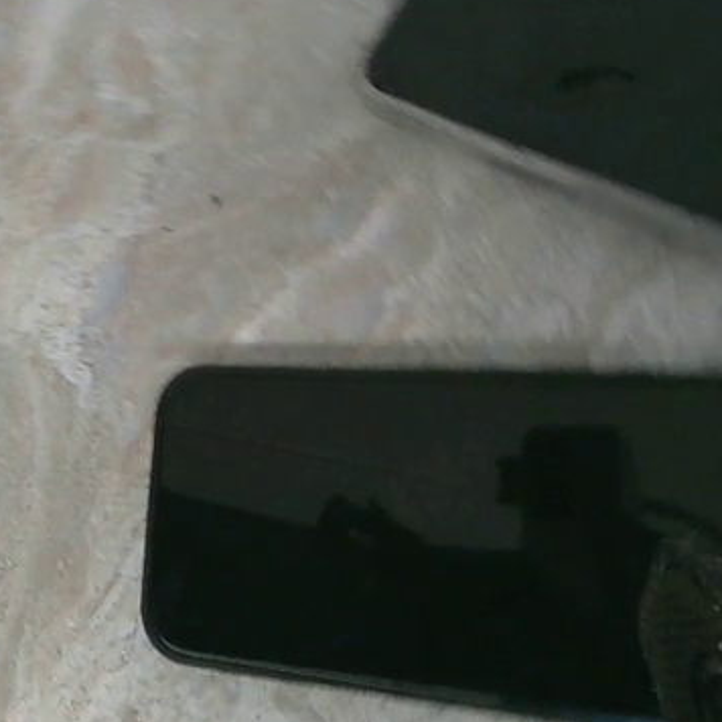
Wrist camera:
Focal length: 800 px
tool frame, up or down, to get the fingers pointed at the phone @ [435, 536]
down
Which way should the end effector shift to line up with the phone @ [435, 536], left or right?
right
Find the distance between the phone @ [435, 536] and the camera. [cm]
17.8 cm
